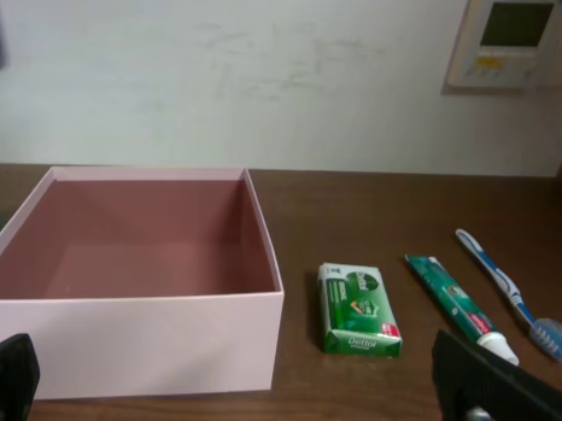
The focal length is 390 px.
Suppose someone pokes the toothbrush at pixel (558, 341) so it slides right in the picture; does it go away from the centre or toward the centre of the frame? away from the centre
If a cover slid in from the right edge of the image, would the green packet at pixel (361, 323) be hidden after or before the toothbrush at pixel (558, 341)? after
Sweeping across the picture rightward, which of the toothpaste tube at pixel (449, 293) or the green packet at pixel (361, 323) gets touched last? the toothpaste tube
